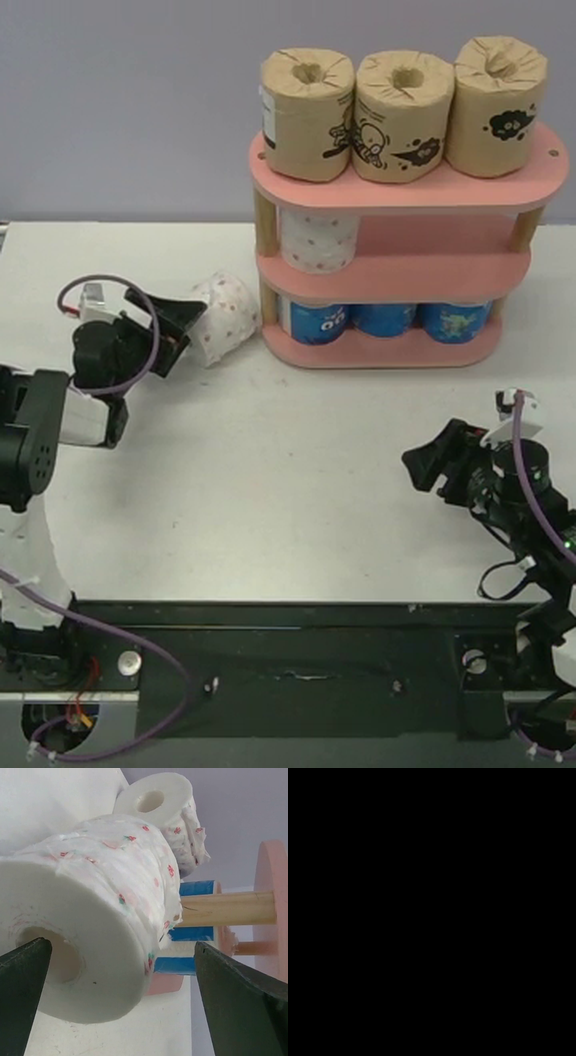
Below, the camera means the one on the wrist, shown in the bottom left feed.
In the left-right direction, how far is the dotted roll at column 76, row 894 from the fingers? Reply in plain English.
The sideways correction needed to align the end effector with the dotted roll at column 76, row 894 is 18 mm left.
